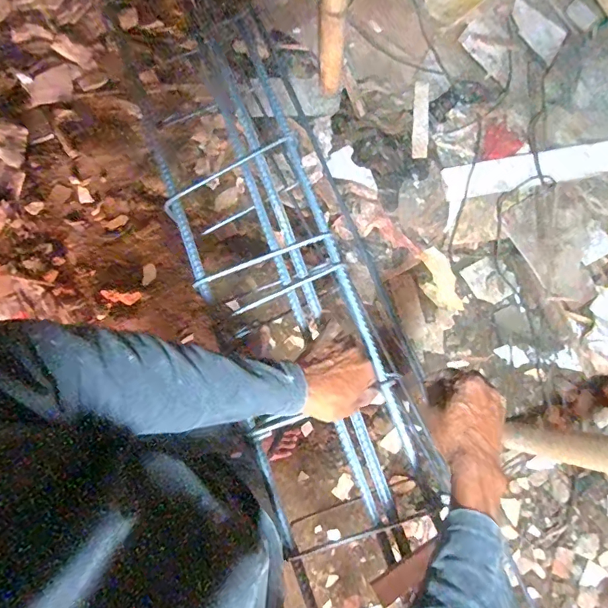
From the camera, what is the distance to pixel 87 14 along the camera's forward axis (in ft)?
5.615

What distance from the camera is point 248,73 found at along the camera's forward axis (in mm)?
1724

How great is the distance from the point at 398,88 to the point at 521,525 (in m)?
1.355

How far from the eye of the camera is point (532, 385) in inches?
53.63

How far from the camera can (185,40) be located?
1.707 m

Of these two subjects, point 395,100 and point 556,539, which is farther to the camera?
point 395,100

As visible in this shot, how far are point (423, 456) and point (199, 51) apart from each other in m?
1.589

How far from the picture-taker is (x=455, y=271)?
4.786 ft

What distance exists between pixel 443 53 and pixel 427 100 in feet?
0.472

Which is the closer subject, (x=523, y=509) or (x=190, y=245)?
(x=190, y=245)

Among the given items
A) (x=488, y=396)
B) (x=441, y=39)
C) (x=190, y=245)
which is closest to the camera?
(x=488, y=396)

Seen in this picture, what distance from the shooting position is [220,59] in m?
1.711

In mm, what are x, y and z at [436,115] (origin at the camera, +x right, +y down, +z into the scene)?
(417, -589, 1448)

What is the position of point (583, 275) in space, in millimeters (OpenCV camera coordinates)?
(883, -89, 1434)

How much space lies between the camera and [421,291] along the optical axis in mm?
1441

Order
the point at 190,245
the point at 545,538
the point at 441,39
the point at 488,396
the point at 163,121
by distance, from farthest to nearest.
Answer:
the point at 163,121, the point at 441,39, the point at 545,538, the point at 190,245, the point at 488,396

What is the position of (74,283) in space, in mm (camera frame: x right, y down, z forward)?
(-733, -63, 1469)

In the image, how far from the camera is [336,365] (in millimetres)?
501

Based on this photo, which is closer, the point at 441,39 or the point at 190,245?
the point at 190,245

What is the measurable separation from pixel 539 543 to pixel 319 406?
1.129 m

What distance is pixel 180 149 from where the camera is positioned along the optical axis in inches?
62.01

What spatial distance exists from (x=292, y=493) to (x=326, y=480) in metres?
0.101

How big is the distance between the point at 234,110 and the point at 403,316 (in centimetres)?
96.0
